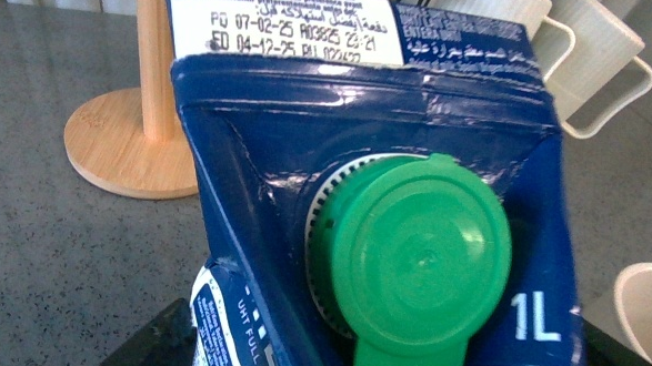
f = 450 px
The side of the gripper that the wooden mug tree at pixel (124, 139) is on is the left.
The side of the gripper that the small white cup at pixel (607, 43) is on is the right.
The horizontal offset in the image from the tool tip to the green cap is 0.4 cm right.
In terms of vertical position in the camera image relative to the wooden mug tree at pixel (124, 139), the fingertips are further down.
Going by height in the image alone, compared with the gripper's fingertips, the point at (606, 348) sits lower.
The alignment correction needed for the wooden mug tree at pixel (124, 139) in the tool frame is 14.6 cm left and 4.4 cm down.
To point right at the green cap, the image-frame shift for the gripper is up.
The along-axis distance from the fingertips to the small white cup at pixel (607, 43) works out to 25.8 cm.
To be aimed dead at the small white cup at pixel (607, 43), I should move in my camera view up.
